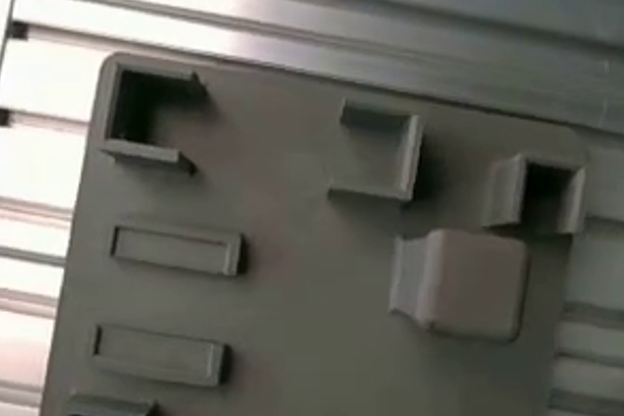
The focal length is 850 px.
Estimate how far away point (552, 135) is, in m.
0.38
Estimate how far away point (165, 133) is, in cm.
37.2
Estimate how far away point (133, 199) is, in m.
0.37
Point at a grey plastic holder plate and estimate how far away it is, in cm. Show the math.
Location: (260, 376)
Endpoints: (62, 286), (548, 362)
Apparent size = √((548 − 62)² + (362 − 286)²) = 492 px
Actual size ≈ 21.6 cm
Depth = focal length × actual size / apparent size = 850 × 21.6 / 492 = 37.3 cm
